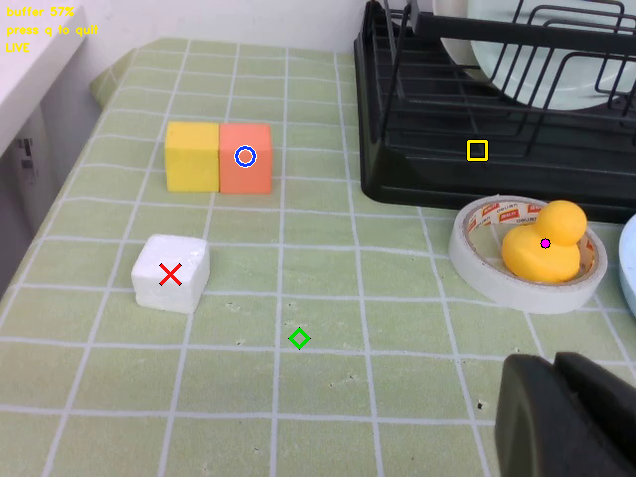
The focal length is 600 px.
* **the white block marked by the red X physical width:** 0.042 metres.
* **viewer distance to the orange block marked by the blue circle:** 0.403 metres.
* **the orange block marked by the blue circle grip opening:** 0.035 metres.
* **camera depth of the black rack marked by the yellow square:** 0.449 metres.
